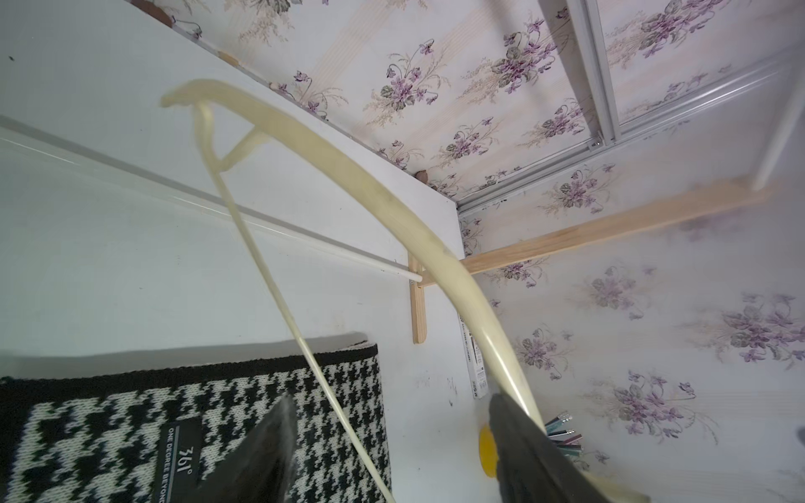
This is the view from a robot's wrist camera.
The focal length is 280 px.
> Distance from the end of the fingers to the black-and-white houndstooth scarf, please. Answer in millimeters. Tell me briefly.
It measures 248 millimeters.
